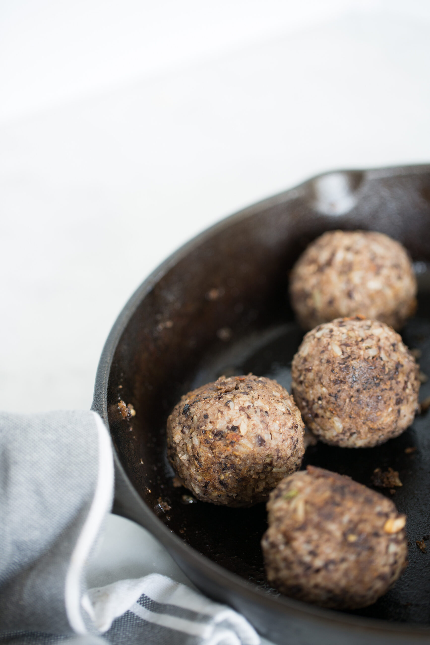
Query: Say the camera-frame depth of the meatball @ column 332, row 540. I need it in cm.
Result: It's roughly 23.7 cm from the lens.
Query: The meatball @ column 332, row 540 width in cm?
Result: 4.4 cm wide.
